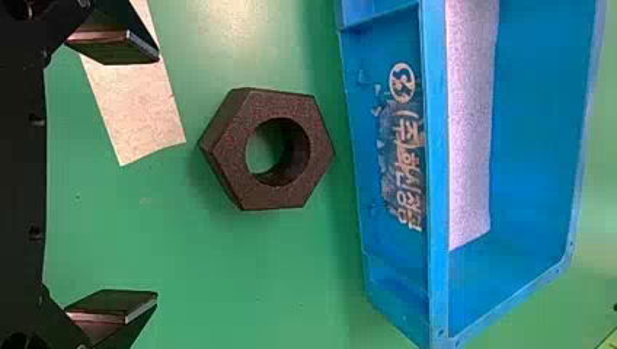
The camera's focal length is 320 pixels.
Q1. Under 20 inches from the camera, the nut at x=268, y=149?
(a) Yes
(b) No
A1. (a) Yes

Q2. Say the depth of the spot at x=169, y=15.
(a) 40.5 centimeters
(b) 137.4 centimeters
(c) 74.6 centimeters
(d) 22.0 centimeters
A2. (d) 22.0 centimeters

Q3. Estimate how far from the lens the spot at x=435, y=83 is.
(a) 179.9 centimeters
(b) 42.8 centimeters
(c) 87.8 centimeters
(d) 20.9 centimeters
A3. (d) 20.9 centimeters

